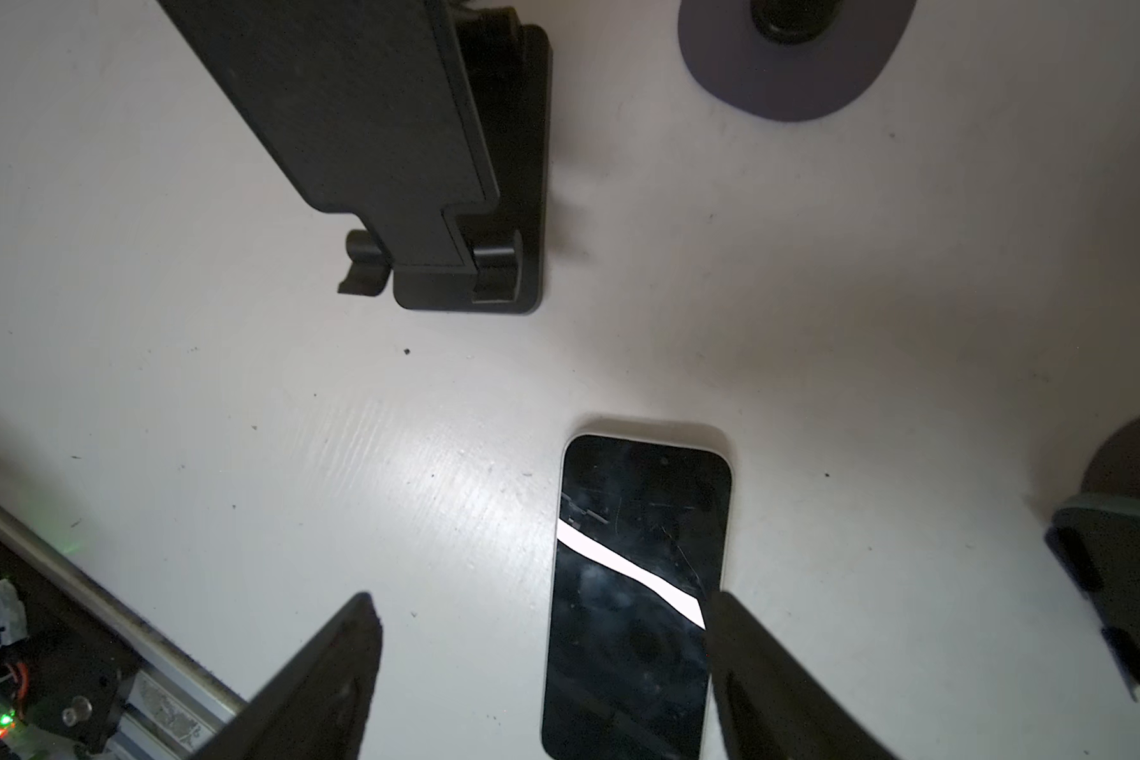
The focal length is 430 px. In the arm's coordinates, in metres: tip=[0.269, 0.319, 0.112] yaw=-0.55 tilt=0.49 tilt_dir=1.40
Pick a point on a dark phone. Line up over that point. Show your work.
Dark phone: at (644, 495)
Where the gripper would land: (579, 491)
Gap right in the picture ≈ 0.027 m
Gap up in the picture ≈ -0.001 m
Picture right, in the arm's axes = (cos(yaw), sin(yaw)) = (cos(-0.55), sin(-0.55)) = (0.853, -0.523)
Picture up, in the arm's axes = (-sin(yaw), cos(yaw)) = (0.523, 0.853)
Move = gap right × picture right + gap up × picture up = 0.027 × (0.853, -0.523) + (-0.001) × (0.523, 0.853) = (0.023, -0.015) m
Goal = tip + move = (0.269, 0.319) + (0.023, -0.015) = (0.292, 0.304) m
Length of the move = √(0.023² + (-0.015)²) = 0.027 m
Lined up before moving (within 0.02 m)? 0.027 ≥ 0.02, so no
